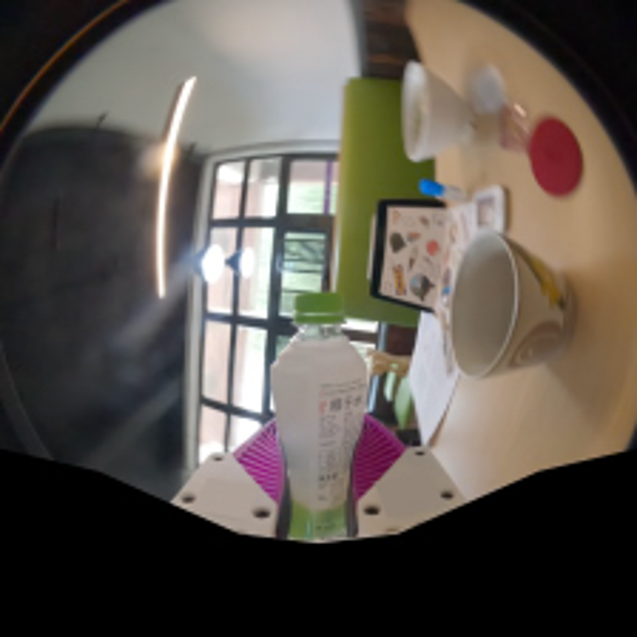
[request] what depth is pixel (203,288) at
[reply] 3.18 meters
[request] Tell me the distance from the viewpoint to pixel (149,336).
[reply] 2.55 meters
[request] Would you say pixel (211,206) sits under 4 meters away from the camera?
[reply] Yes
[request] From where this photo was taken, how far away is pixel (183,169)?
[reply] 2.51 meters
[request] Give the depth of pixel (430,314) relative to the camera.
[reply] 0.50 meters
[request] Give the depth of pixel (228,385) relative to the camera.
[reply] 3.21 meters
